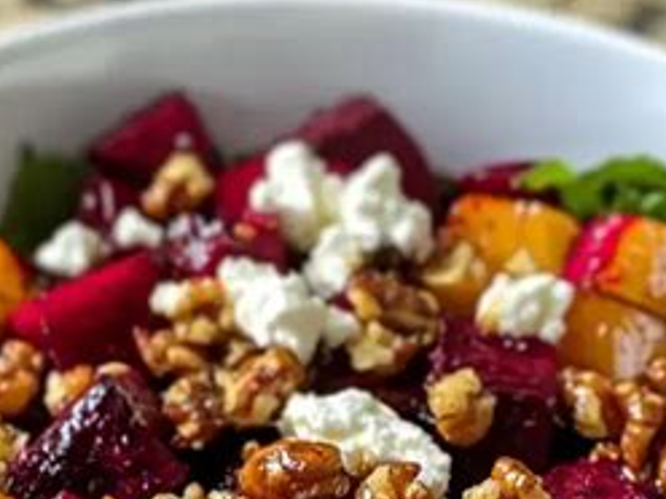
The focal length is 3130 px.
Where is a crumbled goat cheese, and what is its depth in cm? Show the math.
Location: (366, 433)
Endpoints: (288, 403), (449, 468)
Apparent size = √((449 − 288)² + (468 − 403)²) = 174 px
Actual size ≈ 2.8 cm
Distance from the camera = focal length × actual size ÷ apparent size = 3130 × 2.8 ÷ 174 = 50.4 cm
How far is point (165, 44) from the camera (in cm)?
59.0
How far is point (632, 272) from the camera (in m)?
0.549
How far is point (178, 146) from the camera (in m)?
0.584
